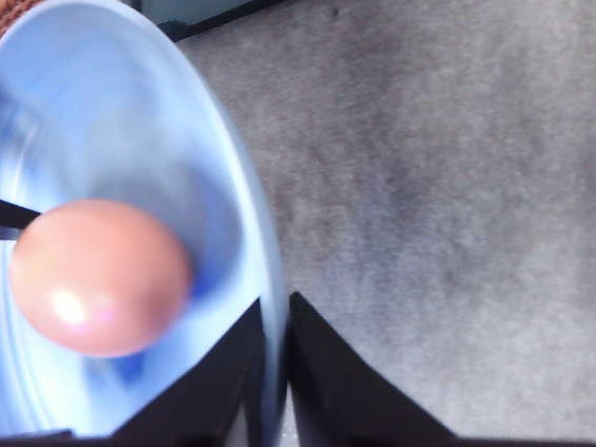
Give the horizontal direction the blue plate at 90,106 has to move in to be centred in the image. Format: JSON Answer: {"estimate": "right"}
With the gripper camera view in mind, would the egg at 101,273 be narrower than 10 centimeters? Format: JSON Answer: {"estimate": true}
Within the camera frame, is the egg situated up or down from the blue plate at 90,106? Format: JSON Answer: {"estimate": "down"}
